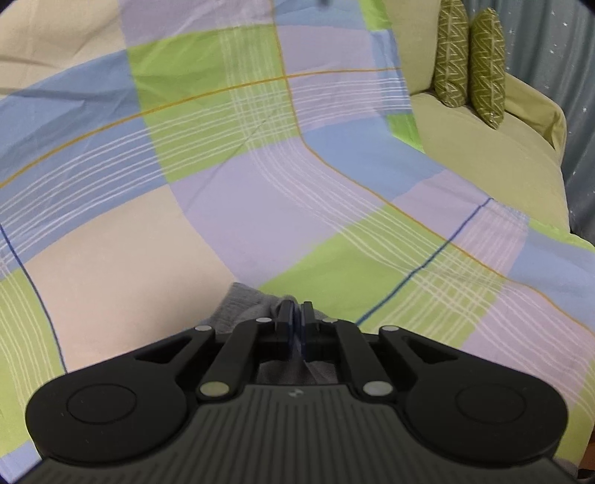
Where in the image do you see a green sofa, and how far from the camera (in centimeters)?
(483, 156), 48.2 centimeters

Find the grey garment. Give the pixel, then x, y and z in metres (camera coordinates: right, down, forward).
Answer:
(241,302), at (-0.040, 0.041, 0.187)

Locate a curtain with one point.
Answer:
(580, 111)

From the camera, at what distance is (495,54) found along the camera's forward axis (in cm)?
50.2

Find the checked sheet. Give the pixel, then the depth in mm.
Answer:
(260, 185), 280 mm

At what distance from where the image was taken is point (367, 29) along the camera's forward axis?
1.051 ft

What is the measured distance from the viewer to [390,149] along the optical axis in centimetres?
35.5

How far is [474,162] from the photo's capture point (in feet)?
1.490

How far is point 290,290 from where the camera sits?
0.212 m

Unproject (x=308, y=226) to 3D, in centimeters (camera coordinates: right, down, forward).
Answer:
(0.8, -1.5, 25.5)

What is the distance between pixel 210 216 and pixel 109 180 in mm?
106

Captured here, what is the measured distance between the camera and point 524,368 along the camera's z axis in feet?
0.502

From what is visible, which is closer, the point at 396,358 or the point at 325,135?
the point at 396,358

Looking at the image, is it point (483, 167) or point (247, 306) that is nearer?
point (247, 306)

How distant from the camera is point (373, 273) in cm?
22.1

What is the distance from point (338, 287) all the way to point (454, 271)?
107 millimetres

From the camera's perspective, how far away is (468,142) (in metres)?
0.516

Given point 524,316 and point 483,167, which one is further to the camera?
point 483,167

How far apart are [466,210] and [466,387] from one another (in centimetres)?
27.2

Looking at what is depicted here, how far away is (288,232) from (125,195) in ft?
0.524

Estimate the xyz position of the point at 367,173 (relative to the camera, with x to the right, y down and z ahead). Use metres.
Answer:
(0.079, -0.081, 0.313)
